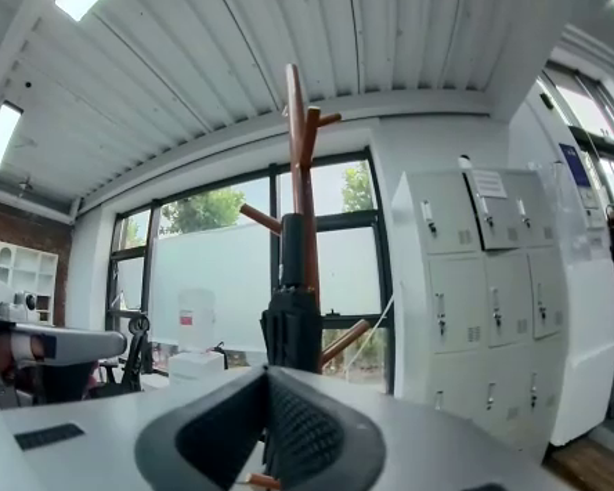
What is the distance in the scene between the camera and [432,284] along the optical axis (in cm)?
90.4

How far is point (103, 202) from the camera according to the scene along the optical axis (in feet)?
7.315

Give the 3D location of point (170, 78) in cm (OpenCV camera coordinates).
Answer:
(-102.1, -138.8, 121.9)

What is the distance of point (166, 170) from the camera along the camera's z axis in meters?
2.001

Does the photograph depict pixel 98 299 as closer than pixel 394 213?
No

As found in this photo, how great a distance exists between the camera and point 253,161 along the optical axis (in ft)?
6.522

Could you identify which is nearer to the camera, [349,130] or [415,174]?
[415,174]

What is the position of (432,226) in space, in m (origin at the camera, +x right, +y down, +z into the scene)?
(0.606, -0.099, 0.964)

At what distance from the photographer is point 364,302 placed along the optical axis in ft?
5.395

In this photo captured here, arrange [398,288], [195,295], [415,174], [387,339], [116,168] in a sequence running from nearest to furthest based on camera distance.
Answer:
[415,174]
[195,295]
[398,288]
[387,339]
[116,168]

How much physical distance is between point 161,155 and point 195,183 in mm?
542

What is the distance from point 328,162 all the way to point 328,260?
985 millimetres

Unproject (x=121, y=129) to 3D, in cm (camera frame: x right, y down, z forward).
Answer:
(-182.1, -125.1, 148.0)

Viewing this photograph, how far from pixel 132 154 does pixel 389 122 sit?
2744 millimetres

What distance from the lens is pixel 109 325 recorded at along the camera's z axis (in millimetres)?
2036

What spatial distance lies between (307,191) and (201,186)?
2396 mm

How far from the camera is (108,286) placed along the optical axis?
215.2cm

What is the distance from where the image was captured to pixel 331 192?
6.463ft

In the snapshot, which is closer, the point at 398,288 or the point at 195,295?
the point at 195,295

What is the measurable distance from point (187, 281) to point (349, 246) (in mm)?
1680

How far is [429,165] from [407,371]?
58.90 inches

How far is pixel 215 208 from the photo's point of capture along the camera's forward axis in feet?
7.057

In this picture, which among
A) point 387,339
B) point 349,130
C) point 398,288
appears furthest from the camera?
point 349,130
